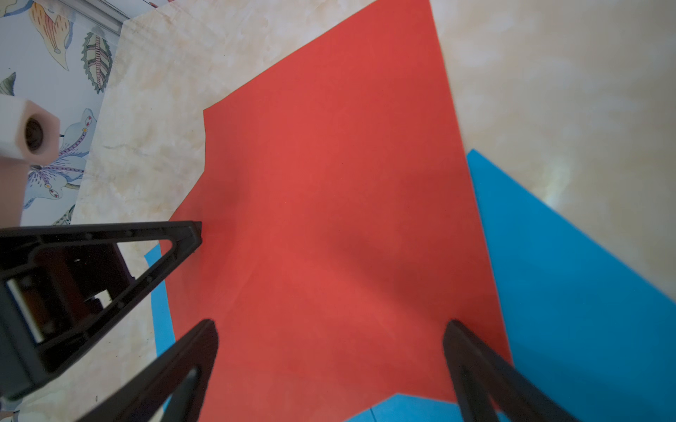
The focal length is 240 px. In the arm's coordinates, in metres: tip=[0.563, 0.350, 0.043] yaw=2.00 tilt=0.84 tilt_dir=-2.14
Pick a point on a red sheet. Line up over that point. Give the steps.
Red sheet: pixel (336, 266)
Going straight down, the gripper lands at: (358, 325)
Offset right in the image: about -0.012 m
Offset up in the image: about 0.026 m
Image right, in the arm's axes = (cos(yaw), sin(yaw)) = (cos(2.00), sin(2.00)) = (-0.416, 0.909)
Image up, in the arm's axes = (-sin(yaw), cos(yaw)) = (-0.909, -0.416)
Move = offset right * image right + offset up * image up = -0.012 * (-0.416, 0.909) + 0.026 * (-0.909, -0.416) = (-0.019, -0.022) m
Target = tip + move = (0.563, 0.350) + (-0.019, -0.022) = (0.544, 0.328) m
Distance to move = sqrt((-0.019)^2 + (-0.022)^2) = 0.029 m
Lined up before the move (within 0.02 m)? 0.029 >= 0.02, so no
